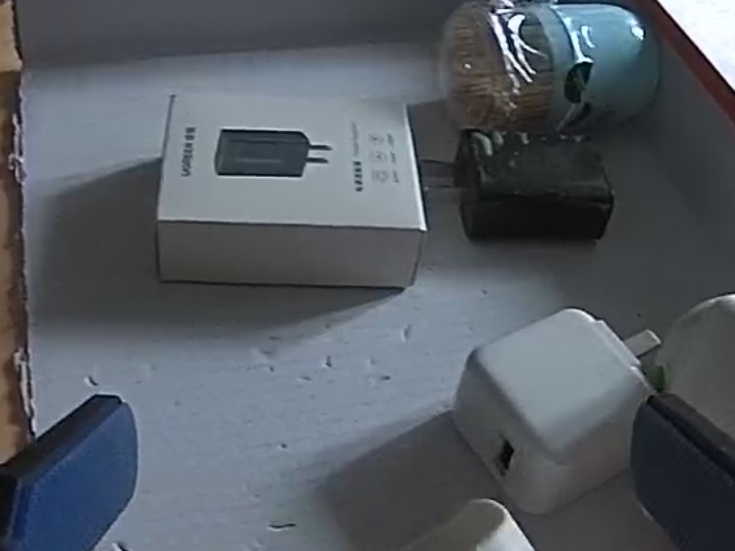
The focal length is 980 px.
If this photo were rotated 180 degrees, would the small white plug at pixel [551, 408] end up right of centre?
no
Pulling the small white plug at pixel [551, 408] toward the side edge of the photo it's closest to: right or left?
right
